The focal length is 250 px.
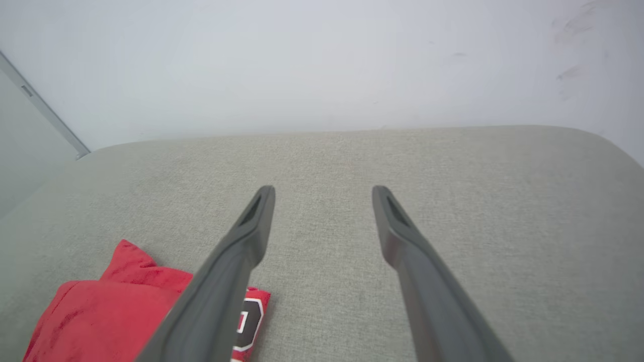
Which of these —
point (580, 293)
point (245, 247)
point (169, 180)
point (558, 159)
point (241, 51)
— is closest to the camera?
point (245, 247)

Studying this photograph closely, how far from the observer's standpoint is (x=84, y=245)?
33.3cm

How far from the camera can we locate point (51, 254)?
1.084ft

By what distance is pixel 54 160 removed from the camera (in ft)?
2.82

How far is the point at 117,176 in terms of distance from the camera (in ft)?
1.54

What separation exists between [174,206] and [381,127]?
46.6cm

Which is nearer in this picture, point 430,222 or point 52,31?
point 430,222

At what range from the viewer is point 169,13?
527 mm

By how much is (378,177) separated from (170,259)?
0.28m

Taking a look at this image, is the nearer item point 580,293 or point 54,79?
point 580,293

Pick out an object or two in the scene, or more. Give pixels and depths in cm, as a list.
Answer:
- garment [111,311]: 21.5 cm

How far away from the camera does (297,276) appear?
0.25 meters

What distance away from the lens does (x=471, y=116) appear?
20.91 inches

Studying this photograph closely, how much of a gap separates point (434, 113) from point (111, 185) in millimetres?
666

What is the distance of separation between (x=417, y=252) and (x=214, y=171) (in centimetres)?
40.1

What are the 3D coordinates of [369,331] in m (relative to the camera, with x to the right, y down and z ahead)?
(0.040, 0.127, 0.202)

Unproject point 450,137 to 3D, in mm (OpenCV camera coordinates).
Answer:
(203, -65, 385)

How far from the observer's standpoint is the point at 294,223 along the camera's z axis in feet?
0.97
